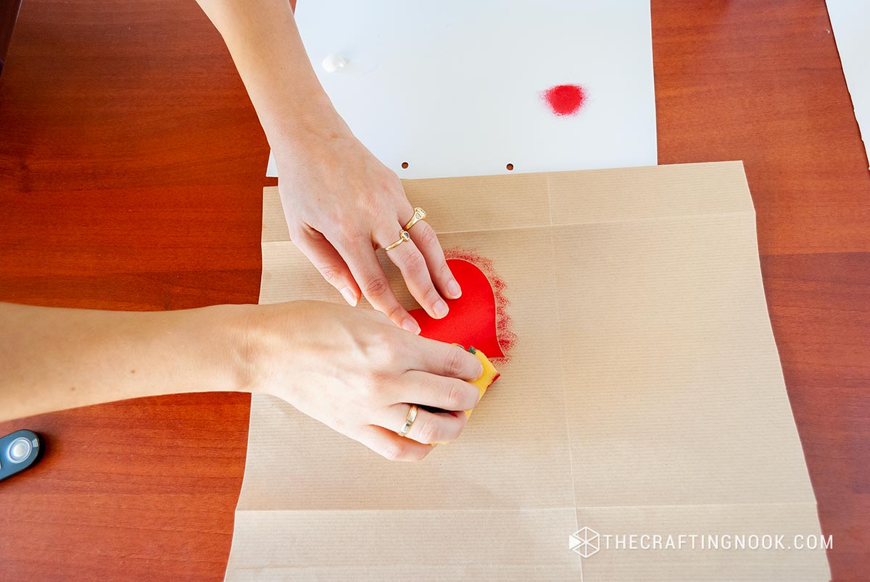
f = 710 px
**Question:** How much is the width of the kraft paper sheet?
**Answer:** Around 41.1 cm across.

**Question:** Tell me how far it is between the yellow sponge seen at (478, 382) and the red heart stencil seen at (465, 313).
**Answer:** Around 6.6 cm, point to point.

**Question:** What width must the gripper clear to close on the red heart stencil?
**Answer:** Around 6.6 cm across.

**Question:** How far back from the lens is the red heart stencil?
**Answer:** 55.2 cm, roughly.

